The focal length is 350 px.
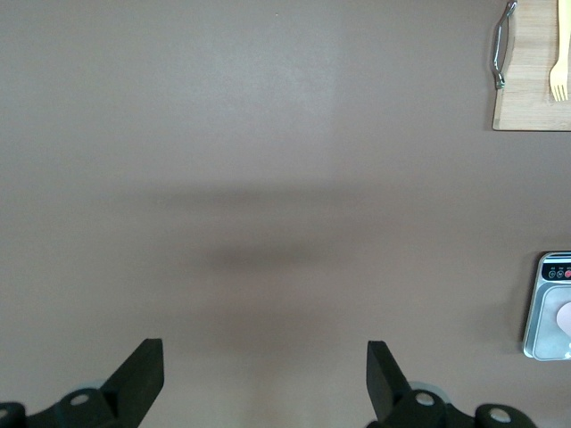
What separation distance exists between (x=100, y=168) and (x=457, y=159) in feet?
1.782

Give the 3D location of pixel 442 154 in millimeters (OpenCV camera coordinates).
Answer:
(240, -99, 537)

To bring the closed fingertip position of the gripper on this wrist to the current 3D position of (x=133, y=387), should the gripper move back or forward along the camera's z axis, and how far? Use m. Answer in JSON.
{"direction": "back", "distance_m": 0.043}

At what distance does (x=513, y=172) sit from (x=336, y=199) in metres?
0.291

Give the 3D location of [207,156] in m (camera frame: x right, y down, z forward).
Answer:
(-0.120, -0.091, 0.512)

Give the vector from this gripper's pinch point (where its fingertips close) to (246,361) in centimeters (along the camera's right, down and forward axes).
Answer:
(-6.3, 19.0, 44.0)

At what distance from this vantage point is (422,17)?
485 millimetres

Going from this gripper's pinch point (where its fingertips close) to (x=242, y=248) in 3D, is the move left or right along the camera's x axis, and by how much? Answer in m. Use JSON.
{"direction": "left", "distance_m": 0.063}

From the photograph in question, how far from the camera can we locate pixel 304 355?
0.609 m

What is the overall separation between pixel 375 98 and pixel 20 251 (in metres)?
0.587

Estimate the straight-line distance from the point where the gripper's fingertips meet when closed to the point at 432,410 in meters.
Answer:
0.084

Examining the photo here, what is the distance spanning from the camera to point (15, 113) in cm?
47.8

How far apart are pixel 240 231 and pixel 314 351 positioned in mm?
256

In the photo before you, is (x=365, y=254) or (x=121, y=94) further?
(x=365, y=254)

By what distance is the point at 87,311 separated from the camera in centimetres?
56.0

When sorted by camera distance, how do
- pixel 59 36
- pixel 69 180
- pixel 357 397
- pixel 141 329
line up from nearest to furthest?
pixel 59 36 → pixel 69 180 → pixel 141 329 → pixel 357 397

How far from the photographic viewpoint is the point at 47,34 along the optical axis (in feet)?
1.498

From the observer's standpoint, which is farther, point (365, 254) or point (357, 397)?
point (357, 397)

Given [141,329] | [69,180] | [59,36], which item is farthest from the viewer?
[141,329]

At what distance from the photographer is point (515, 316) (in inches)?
24.46

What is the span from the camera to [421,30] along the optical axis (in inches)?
19.27

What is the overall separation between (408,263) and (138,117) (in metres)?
0.478

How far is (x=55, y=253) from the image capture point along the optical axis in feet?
1.744

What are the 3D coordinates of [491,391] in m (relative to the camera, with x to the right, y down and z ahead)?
(0.391, 0.336, 0.661)

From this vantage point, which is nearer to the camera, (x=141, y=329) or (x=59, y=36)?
(x=59, y=36)

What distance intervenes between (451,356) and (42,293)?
711 millimetres

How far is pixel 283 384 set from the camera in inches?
24.49
